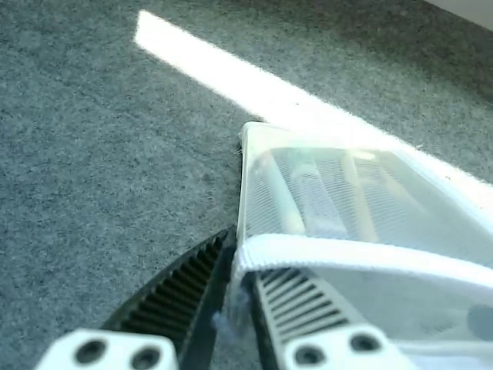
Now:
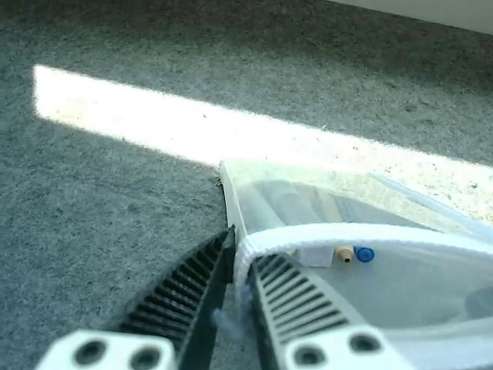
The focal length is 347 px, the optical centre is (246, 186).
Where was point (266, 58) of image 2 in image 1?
[373, 59]
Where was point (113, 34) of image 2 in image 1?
out of view
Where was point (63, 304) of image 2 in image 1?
[122, 253]
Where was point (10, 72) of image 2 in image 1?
[116, 11]
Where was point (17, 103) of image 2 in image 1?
[117, 44]
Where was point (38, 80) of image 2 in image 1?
[140, 26]
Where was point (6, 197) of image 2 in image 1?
[89, 134]
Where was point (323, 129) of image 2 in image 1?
[417, 148]
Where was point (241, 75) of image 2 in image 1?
[343, 70]
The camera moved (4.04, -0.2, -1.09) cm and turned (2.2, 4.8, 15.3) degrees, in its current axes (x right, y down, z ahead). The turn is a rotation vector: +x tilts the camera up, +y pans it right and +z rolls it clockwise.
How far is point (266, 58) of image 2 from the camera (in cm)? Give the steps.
Match in image 1: (373, 59)
Lens distortion: small
Without the rotation = (373, 59) rotated by (-2.2, -4.8, -15.3) degrees = (305, 52)
Parallax in x = 305 - 266 = 39 px
Pixels from centre = 305 - 246 = 59 px
Depth = (focal length * move right - pixels from centre * move ahead) / parallax = (347 * 4.04 - 59 * (-1.09)) / 39 = (1401.88 - (-64.31)) / 39 = 1466.19 / 39 = 37.6 cm
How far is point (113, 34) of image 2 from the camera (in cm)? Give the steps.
Match in image 1: out of view, so can't triangulate
Depth by eye: about 37.7 cm
